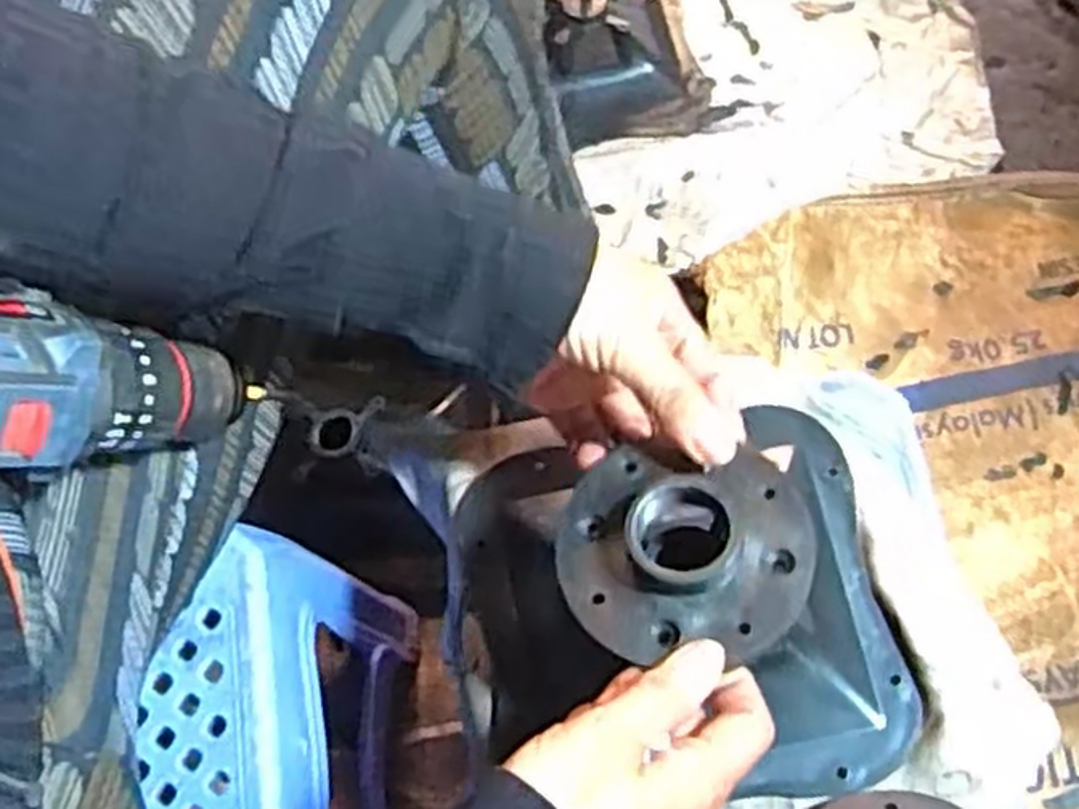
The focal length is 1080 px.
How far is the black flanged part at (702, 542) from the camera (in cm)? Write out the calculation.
Edge pixels: (554, 551), (818, 551)
Actual size: about 9.8 cm
Size in the image = 818 - 554 = 264 px
Depth = focal length * actual size / size in the image = 1080 * 9.8 / 264 = 40.1 cm
